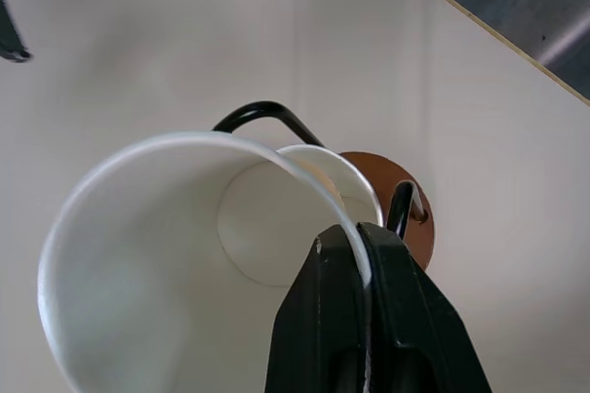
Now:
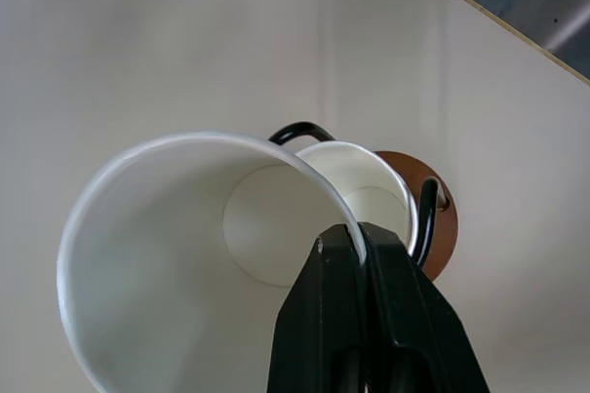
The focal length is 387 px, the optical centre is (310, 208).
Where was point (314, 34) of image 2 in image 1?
[297, 31]
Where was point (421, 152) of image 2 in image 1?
[401, 157]
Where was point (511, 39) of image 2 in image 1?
[497, 45]
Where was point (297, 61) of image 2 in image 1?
[278, 58]
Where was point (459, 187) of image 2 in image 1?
[438, 195]
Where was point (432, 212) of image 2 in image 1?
[404, 217]
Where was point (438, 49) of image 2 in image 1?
[422, 52]
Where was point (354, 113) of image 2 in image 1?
[333, 114]
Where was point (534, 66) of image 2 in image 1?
[519, 74]
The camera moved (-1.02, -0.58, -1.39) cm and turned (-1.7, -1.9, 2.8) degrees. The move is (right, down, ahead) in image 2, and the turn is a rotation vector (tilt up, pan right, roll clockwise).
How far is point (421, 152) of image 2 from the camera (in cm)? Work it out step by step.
Same point in image 1: (401, 157)
Lens distortion: small
Without the rotation = (401, 157) rotated by (1.7, 1.9, -2.8) degrees = (412, 140)
Disparity in y = 140 - 152 = -12 px
Pixels from centre = 140 - 208 = -68 px
Depth = (focal length * move down - pixels from centre * move ahead) / disparity = (387 * (-0.58) - (-68) * (-1.39)) / (-12) = (-224.46 - 94.52) / (-12) = -318.98 / (-12) = 26.6 cm
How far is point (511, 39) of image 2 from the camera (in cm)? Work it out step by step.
Same point in image 1: (497, 45)
Lens distortion: small
Without the rotation = (497, 45) rotated by (1.7, 1.9, -2.8) degrees = (507, 19)
Disparity in y = 19 - 39 = -20 px
Pixels from centre = 19 - 208 = -189 px
Depth = (focal length * move down - pixels from centre * move ahead) / disparity = (387 * (-0.58) - (-189) * (-1.39)) / (-20) = (-224.46 - 262.71) / (-20) = -487.17 / (-20) = 24.4 cm
